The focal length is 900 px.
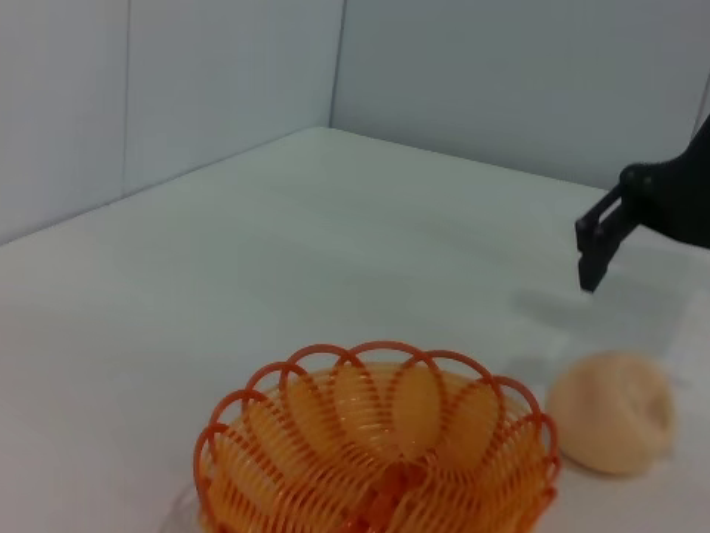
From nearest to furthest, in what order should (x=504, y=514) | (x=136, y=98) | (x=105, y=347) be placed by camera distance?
1. (x=504, y=514)
2. (x=105, y=347)
3. (x=136, y=98)

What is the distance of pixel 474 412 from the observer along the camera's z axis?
16.42 inches

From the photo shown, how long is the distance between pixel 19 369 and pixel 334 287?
223 mm

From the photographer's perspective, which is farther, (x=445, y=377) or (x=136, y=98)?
(x=136, y=98)

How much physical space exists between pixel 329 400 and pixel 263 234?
296 mm

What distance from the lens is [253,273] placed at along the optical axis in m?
0.61

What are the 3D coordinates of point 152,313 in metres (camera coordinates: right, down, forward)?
(-0.122, 0.028, 0.537)

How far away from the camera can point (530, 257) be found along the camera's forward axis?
0.72m

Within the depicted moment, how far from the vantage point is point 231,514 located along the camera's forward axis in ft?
1.10

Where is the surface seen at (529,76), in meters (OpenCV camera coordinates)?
(0.177, -0.194, 0.926)

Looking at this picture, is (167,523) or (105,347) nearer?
(167,523)

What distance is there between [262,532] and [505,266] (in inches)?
15.49

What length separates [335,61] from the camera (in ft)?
3.27

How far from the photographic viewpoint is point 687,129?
34.66 inches

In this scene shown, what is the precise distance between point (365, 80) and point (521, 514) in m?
0.72

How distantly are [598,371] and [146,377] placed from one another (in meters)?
0.23

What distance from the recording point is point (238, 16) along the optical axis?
2.556ft

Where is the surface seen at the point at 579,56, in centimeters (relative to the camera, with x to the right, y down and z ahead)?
(22.1, -20.7, 90.0)

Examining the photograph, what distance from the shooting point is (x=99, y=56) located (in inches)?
24.54

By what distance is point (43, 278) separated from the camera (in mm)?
556

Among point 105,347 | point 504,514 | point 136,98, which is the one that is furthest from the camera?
point 136,98

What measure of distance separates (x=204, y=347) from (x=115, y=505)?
14.4 centimetres

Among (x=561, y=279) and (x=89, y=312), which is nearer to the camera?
(x=89, y=312)
